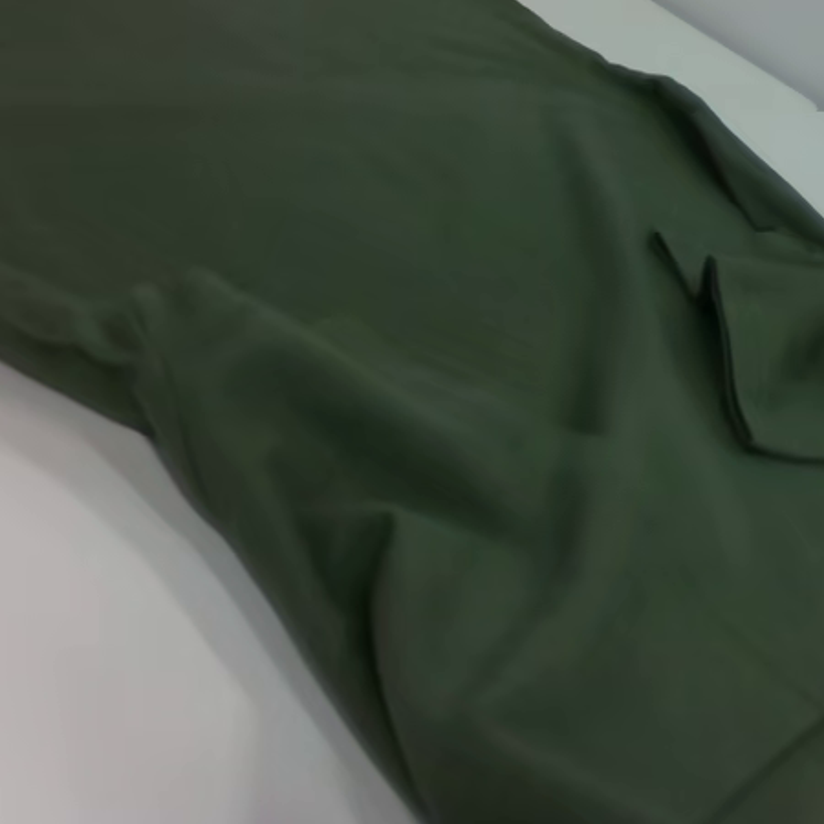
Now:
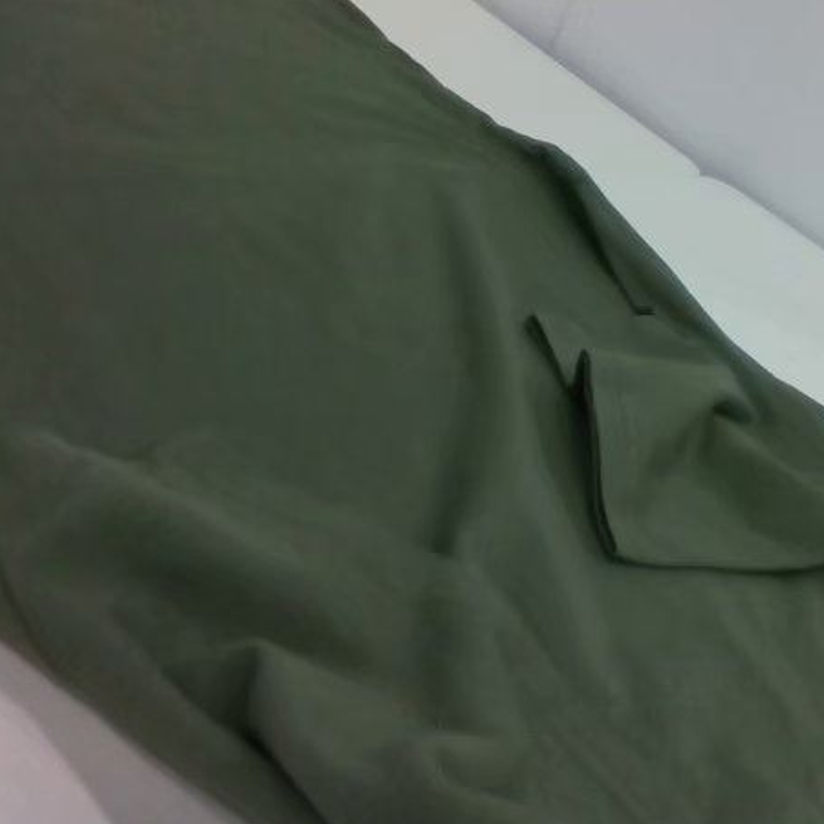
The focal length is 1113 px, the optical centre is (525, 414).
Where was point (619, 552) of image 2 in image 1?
[756, 441]
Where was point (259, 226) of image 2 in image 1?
[382, 150]
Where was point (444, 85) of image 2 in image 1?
[553, 29]
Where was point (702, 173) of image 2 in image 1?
[819, 108]
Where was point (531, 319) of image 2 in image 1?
[653, 234]
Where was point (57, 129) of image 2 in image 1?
[189, 65]
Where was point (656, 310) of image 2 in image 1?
[779, 227]
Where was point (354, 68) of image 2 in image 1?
[464, 14]
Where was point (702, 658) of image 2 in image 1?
out of view
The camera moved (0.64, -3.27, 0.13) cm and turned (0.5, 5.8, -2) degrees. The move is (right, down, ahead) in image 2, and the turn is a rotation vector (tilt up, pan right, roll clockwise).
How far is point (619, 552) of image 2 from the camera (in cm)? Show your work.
In image 1: (756, 441)
Lens distortion: small
Without the rotation = (756, 441) rotated by (-0.5, -5.8, 2) degrees = (639, 456)
Parallax in y = 456 − 552 = -96 px
Pixels from centre = 456 − 414 = 42 px
Depth = (focal length × move down − pixels from centre × move ahead) / parallax = (1113 × (-3.27) − 42 × 0.13) / (-96) = (-3639.51 − 5.46) / (-96) = -3644.97 / (-96) = 38.0 cm
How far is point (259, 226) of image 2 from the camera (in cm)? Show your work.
In image 1: (382, 150)
Lens distortion: small
Without the rotation = (382, 150) rotated by (-0.5, -5.8, 2) degrees = (275, 149)
Parallax in y = 149 − 226 = -77 px
Pixels from centre = 149 − 414 = -265 px
Depth = (focal length × move down − pixels from centre × move ahead) / parallax = (1113 × (-3.27) − (-265) × 0.13) / (-77) = (-3639.51 − (-34.45)) / (-77) = -3605.06 / (-77) = 46.8 cm
